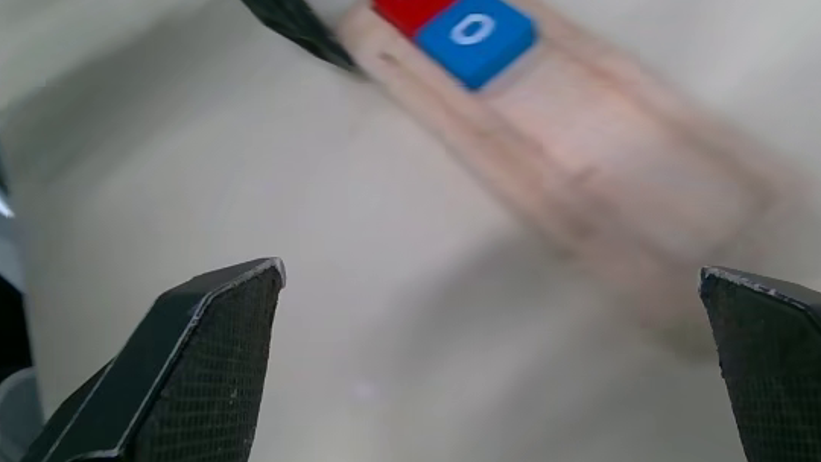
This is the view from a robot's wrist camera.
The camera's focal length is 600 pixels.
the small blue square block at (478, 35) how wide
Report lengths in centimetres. roughly 3.5 cm
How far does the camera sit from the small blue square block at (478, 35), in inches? It's roughly 8.8 in from the lens.
